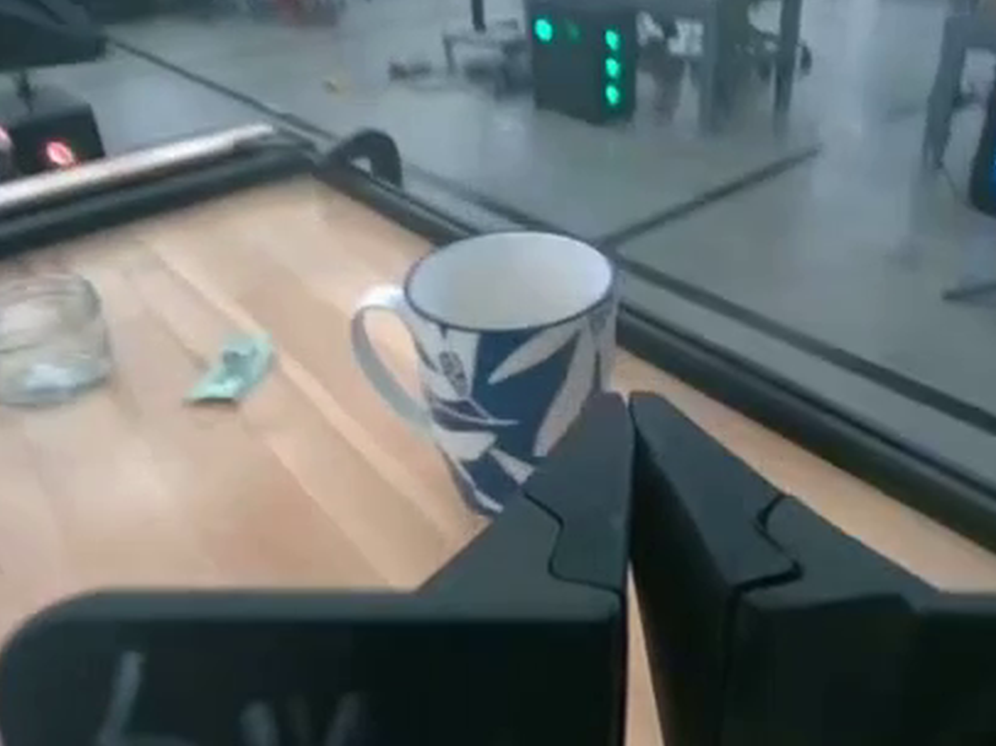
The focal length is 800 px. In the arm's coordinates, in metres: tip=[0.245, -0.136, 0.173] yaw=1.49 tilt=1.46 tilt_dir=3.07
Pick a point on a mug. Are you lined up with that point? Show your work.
Mug: at (494, 369)
Spot straight below the gripper: below the picture
Offset right in the picture: about -0.034 m
Offset up in the picture: about 0.164 m
Picture right, in the arm's axes = (cos(yaw), sin(yaw)) = (cos(1.49), sin(1.49)) = (0.081, 0.997)
Picture up, in the arm's axes = (-sin(yaw), cos(yaw)) = (-0.997, 0.081)
Move = offset right * picture right + offset up * picture up = -0.034 * (0.081, 0.997) + 0.164 * (-0.997, 0.081) = (-0.166, -0.021) m
Goal = tip + move = (0.245, -0.136) + (-0.166, -0.021) = (0.079, -0.157) m
Length of the move = sqrt((-0.166)^2 + (-0.021)^2) = 0.167 m
Lined up (within 0.02 m)? 0.167 >= 0.02, so no
